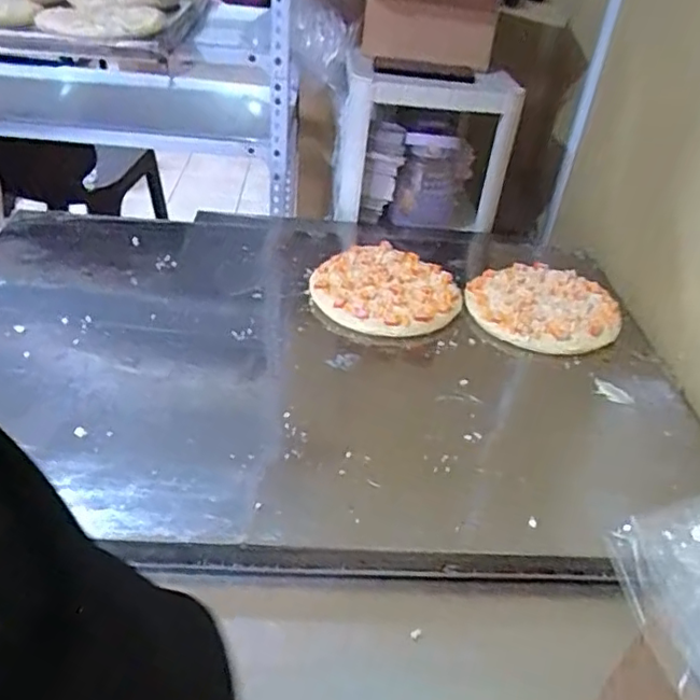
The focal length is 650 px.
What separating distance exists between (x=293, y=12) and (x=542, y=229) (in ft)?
2.238

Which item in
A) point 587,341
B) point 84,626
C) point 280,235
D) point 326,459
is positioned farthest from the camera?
point 280,235

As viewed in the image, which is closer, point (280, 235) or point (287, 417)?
point (287, 417)

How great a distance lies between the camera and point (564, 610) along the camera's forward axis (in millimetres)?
582

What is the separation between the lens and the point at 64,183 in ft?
6.041

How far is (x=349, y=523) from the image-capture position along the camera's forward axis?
1.905 feet

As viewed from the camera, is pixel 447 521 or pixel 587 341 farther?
pixel 587 341

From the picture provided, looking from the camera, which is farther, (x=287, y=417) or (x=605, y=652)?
(x=287, y=417)

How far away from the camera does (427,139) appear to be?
1.102 metres

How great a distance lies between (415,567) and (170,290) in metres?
0.522

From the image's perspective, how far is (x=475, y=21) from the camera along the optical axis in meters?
1.074

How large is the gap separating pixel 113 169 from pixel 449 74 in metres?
1.116

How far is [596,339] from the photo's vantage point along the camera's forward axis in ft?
2.694

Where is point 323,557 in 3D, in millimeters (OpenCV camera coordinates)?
(-23, 181, 569)

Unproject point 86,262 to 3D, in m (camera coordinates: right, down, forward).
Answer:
(-0.367, -0.122, 0.907)

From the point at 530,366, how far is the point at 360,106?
0.523 metres

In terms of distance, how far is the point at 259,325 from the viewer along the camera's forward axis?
828 mm

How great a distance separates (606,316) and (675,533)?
0.538m

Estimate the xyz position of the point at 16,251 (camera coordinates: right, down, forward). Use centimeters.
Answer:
(-45.9, -13.6, 89.5)

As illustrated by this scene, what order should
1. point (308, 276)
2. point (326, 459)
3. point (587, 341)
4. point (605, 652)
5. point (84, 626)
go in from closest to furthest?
1. point (84, 626)
2. point (605, 652)
3. point (326, 459)
4. point (587, 341)
5. point (308, 276)

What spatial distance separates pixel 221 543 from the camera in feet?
1.824

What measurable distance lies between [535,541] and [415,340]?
0.316 meters

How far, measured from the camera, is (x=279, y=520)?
0.578 meters
